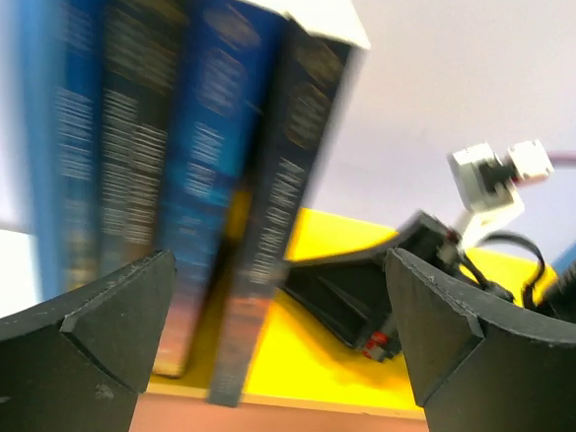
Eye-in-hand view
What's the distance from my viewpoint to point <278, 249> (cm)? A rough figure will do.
Somewhere near 15 cm.
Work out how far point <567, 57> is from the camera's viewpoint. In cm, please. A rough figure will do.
I'd estimate 47 cm.
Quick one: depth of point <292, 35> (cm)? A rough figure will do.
I'd say 11 cm.
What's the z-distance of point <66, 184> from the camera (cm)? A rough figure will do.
14 cm or so.
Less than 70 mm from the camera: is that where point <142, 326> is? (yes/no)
no
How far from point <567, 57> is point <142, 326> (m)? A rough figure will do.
Approximately 0.58 m.
